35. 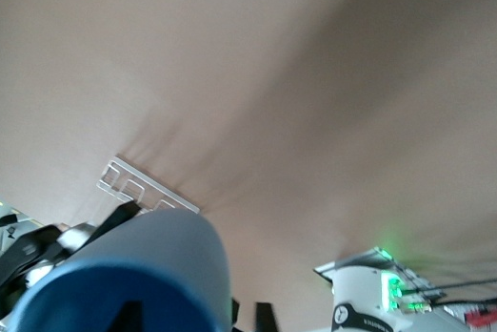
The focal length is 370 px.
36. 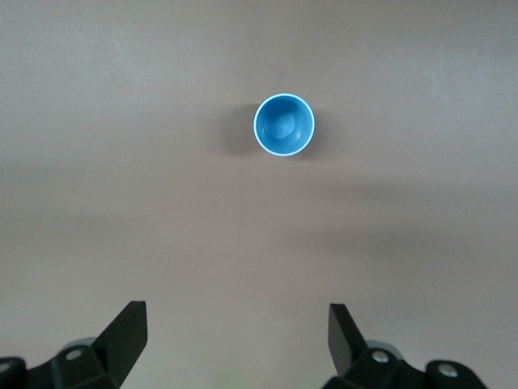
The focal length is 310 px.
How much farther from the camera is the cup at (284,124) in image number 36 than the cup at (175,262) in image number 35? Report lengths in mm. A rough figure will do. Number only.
363
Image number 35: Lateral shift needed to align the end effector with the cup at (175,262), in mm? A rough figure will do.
left by 8
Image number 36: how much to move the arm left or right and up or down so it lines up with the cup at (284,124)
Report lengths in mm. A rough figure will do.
right by 52 and up by 134
